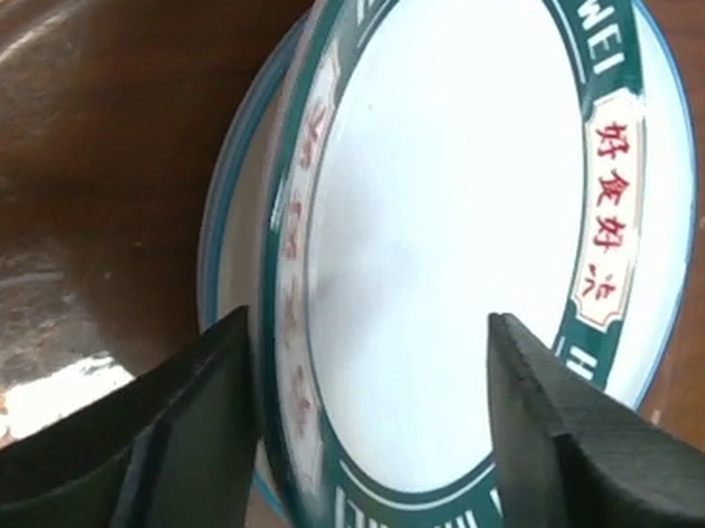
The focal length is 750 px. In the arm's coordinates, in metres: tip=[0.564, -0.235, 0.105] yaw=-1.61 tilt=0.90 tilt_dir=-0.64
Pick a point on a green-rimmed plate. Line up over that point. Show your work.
Green-rimmed plate: pixel (458, 146)
Where the gripper would land: (218, 253)
Error right in the picture ≈ 0.061 m
Error up in the picture ≈ 0.030 m
Picture right, in the arm's axes = (cos(yaw), sin(yaw)) = (cos(-1.61), sin(-1.61)) = (-0.039, -0.999)
Picture up, in the arm's axes = (-sin(yaw), cos(yaw)) = (0.999, -0.039)
Move = error right × picture right + error up × picture up = 0.061 × (-0.039, -0.999) + 0.030 × (0.999, -0.039) = (0.028, -0.062) m
Target = tip + move = (0.564, -0.235) + (0.028, -0.062) = (0.592, -0.297) m
Length of the move = √(0.028² + (-0.062)²) = 0.068 m
Lined up before moving (within 0.02 m)? 0.068 ≥ 0.02, so no
